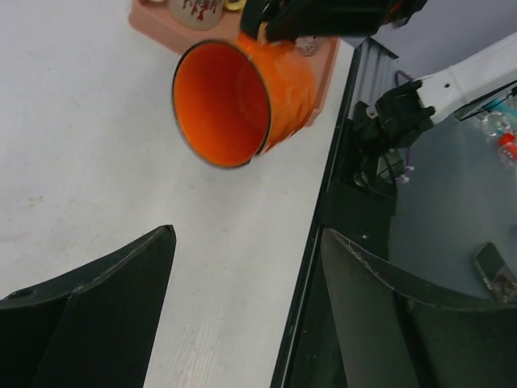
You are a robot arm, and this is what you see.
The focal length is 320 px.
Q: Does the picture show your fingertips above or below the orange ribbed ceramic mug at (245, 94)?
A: The fingertips appear below the orange ribbed ceramic mug at (245, 94) in the picture.
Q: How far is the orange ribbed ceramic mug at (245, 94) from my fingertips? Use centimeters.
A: It's 14.9 centimeters.
